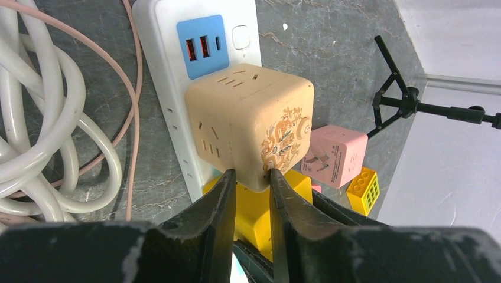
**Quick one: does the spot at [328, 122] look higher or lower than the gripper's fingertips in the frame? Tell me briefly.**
The spot at [328, 122] is higher in the frame.

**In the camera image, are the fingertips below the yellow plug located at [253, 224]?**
No.

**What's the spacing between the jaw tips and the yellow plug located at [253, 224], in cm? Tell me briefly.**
Looks like 3 cm.

